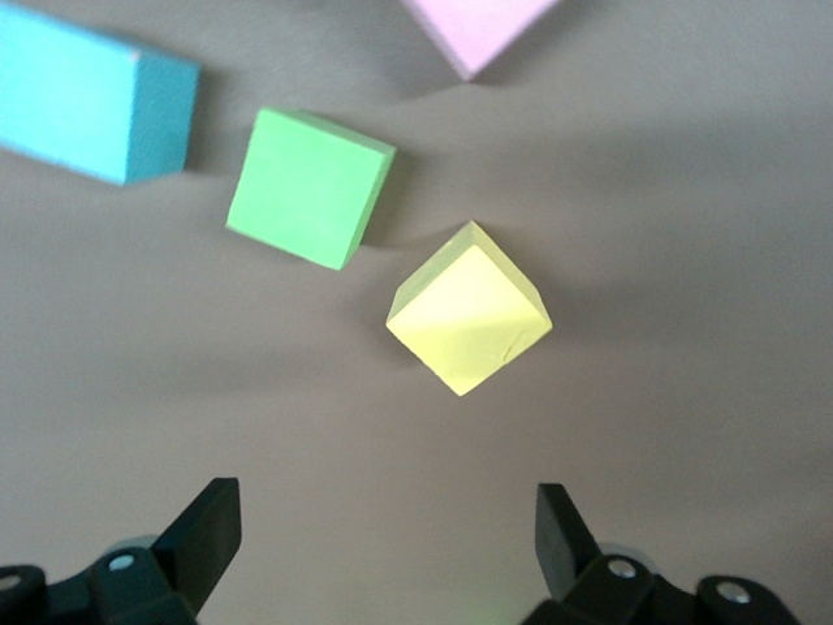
The distance separating the yellow block located at column 469, row 327 from the fingertips is 11.7 cm.
